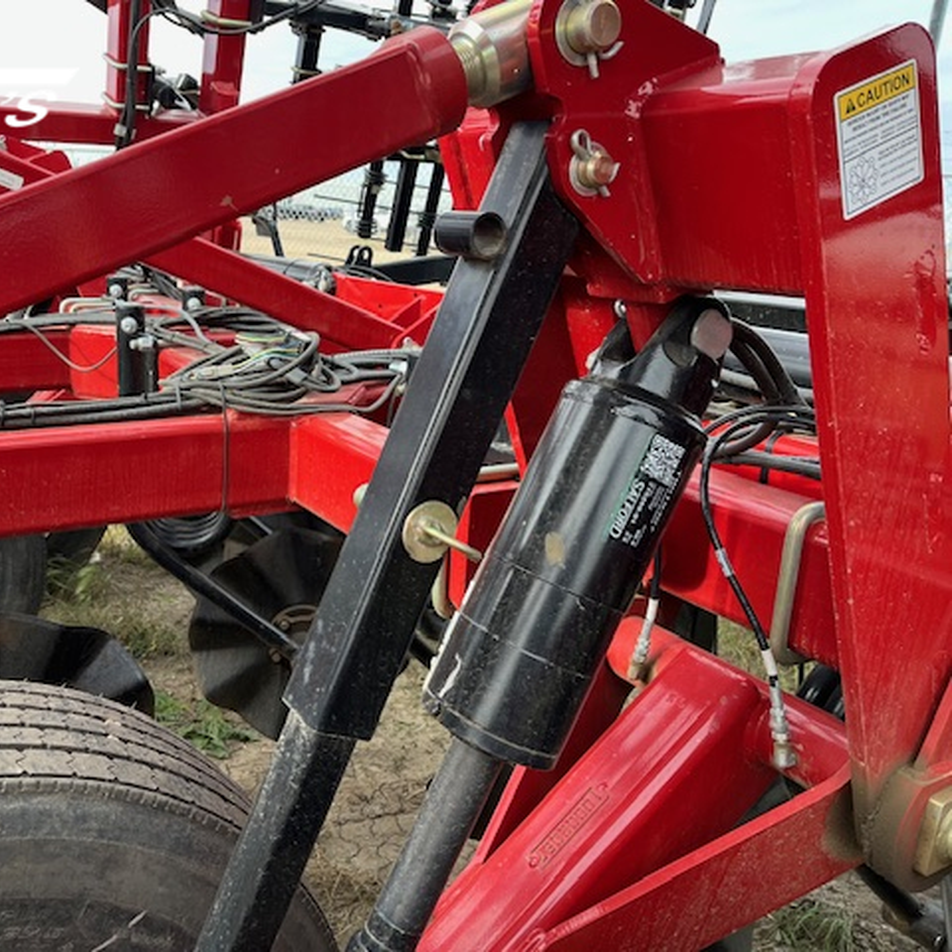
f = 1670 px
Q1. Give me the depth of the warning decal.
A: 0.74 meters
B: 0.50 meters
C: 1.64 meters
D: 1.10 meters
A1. C: 1.64 meters

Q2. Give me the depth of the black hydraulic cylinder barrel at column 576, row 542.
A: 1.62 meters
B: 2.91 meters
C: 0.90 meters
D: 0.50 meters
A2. A: 1.62 meters

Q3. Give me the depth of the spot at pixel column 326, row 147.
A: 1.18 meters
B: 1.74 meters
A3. B: 1.74 meters

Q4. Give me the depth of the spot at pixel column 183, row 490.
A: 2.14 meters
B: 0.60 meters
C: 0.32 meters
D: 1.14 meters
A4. A: 2.14 meters

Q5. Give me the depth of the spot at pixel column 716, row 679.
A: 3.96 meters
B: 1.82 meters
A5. B: 1.82 meters

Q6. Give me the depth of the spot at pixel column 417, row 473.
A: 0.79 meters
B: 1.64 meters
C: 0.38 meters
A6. B: 1.64 meters

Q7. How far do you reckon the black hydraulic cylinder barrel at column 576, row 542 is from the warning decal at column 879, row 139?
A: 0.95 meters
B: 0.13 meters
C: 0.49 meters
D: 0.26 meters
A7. C: 0.49 meters

